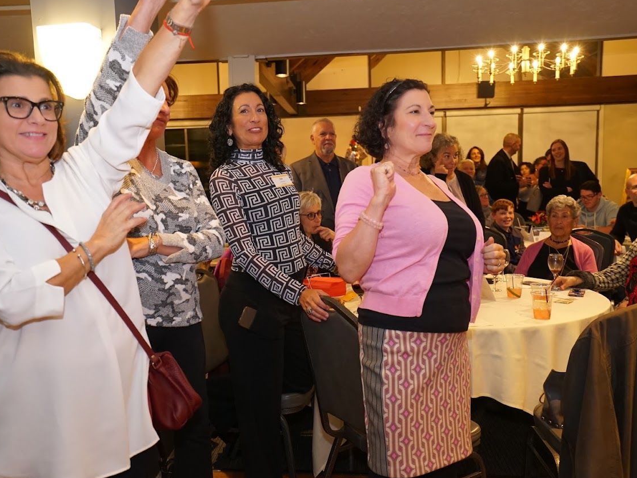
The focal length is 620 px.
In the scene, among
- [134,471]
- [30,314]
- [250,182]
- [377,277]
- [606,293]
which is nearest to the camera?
[30,314]

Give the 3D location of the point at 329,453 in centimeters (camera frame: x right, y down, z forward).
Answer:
(5, 101, 291)

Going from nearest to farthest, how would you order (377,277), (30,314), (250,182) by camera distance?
(30,314) → (377,277) → (250,182)

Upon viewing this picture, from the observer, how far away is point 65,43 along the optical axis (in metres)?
2.98

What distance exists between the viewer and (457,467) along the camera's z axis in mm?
2146

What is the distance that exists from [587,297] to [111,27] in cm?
287

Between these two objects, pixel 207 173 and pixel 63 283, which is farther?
pixel 207 173

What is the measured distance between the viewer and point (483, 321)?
2827 millimetres

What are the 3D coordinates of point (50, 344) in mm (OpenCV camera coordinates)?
(-603, 237, 1367)

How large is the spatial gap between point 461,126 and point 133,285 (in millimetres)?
11656

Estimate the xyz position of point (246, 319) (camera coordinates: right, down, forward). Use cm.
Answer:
(-28, 32, 242)

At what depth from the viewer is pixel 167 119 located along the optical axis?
2.30 metres

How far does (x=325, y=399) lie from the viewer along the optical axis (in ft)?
8.01

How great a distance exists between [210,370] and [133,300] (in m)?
1.61

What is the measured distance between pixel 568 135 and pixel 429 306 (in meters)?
11.6

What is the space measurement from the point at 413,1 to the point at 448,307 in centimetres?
390

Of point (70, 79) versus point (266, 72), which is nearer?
point (70, 79)

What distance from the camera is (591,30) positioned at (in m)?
6.14

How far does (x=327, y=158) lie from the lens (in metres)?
5.42

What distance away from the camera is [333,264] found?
9.34 ft

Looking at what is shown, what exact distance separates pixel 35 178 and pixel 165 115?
847mm

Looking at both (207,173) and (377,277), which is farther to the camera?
(207,173)

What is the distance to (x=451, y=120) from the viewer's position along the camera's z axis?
12.5 m
